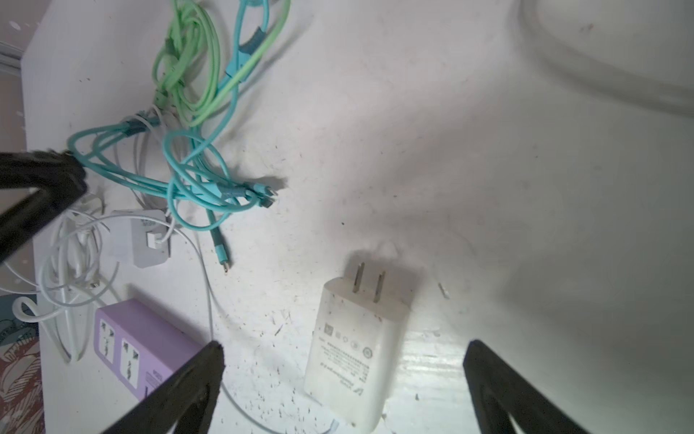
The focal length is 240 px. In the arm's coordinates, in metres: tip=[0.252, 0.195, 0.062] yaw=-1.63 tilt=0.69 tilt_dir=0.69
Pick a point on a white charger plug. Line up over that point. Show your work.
White charger plug: at (360, 338)
Spot straight below the gripper: (371, 323)
Error right in the image ≈ -0.007 m
Error up in the image ≈ -0.007 m
Image right, in the arm's axes = (cos(yaw), sin(yaw)) = (cos(-1.63), sin(-1.63)) = (-0.059, -0.998)
Image up, in the arm's axes = (-sin(yaw), cos(yaw)) = (0.998, -0.059)
Move = error right × image right + error up × image up = -0.007 × (-0.059, -0.998) + (-0.007) × (0.998, -0.059) = (-0.007, 0.007) m
Target = tip + move = (0.252, 0.195) + (-0.007, 0.007) = (0.245, 0.202) m
Distance to move = √((-0.007)² + 0.007²) = 0.010 m
Lined up before the move (within 0.02 m)? 0.010 < 0.02, so yes
